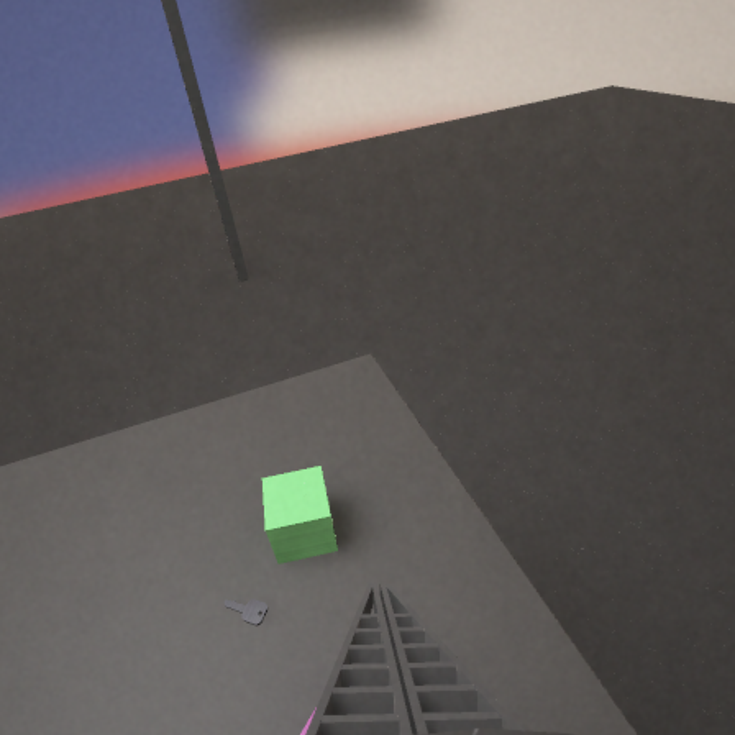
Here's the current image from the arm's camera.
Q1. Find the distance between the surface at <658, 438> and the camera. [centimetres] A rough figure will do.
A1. 145 centimeters.

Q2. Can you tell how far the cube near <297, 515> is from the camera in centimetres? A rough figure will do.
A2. 41 centimeters.

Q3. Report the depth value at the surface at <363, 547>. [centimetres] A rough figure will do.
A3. 44 centimeters.

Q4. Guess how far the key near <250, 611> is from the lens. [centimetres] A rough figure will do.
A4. 40 centimeters.

